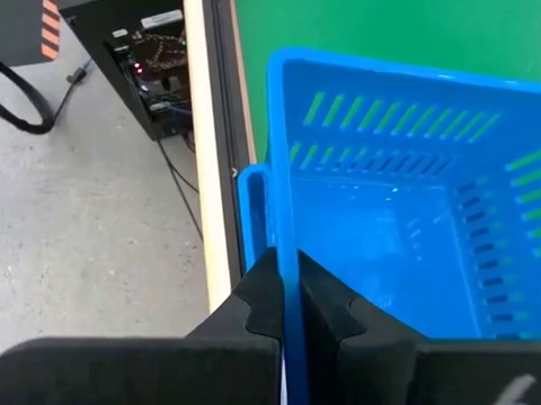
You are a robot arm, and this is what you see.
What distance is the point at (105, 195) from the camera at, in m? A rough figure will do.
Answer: About 1.08 meters.
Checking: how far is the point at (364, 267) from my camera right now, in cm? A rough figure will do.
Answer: Looks like 16 centimeters.
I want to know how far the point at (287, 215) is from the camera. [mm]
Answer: About 96 millimeters.
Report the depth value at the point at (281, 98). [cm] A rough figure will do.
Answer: I'd estimate 11 centimeters.
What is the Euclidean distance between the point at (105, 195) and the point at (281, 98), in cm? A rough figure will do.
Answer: Approximately 110 centimeters.
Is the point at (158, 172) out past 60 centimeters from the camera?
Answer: Yes
